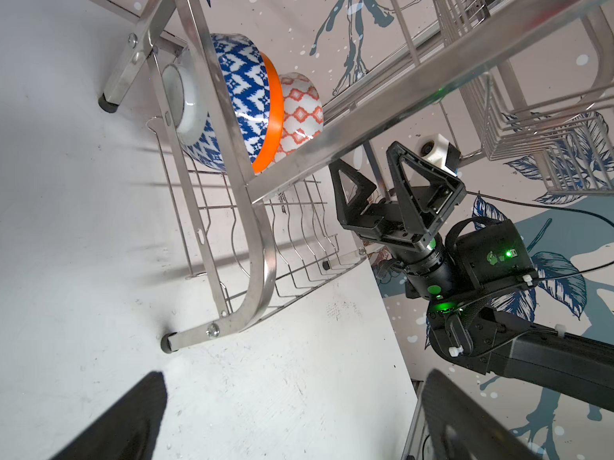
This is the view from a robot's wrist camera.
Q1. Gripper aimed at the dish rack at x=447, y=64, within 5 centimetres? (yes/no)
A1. No.

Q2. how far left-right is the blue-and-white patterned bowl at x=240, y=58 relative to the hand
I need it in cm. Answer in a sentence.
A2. That's 3.7 centimetres left.

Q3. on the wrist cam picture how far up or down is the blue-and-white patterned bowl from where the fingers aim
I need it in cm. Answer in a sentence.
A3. The blue-and-white patterned bowl is 10.7 centimetres up.

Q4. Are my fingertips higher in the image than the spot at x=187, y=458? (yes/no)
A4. Yes.

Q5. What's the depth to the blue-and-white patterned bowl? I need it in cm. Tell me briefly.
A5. Close to 20.4 centimetres.

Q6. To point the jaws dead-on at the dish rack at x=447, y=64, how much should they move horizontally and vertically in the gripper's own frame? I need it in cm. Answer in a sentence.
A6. The gripper should go 5.9 centimetres right and 9.5 centimetres up.

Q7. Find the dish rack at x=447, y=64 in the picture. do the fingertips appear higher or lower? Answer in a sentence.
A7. The fingertips are lower in the picture.

